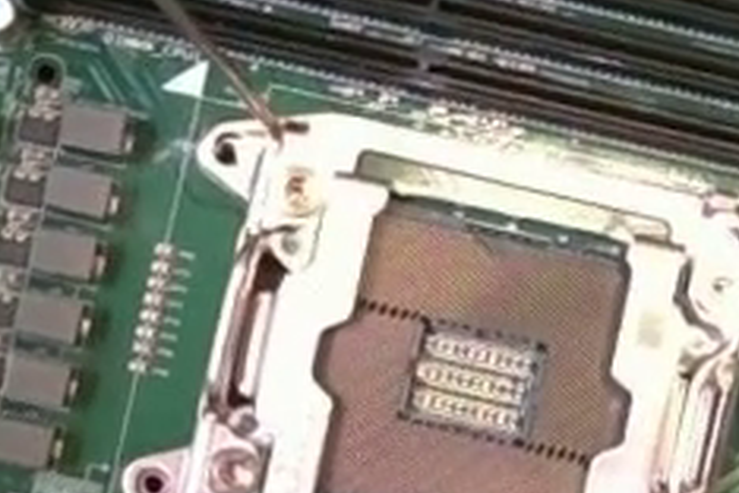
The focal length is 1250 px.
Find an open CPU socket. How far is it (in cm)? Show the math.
Pixel: (484, 374)
Edges: (217, 336), (725, 453)
Size in the image = sqrt((725 - 217)^2 + (453 - 336)^2) = 521 px
Actual size ≈ 8.4 cm
Distance = focal length * actual size / size in the image = 1250 * 8.4 / 521 = 20.2 cm
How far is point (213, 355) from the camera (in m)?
0.199
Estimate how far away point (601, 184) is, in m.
0.205
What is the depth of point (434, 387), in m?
0.205
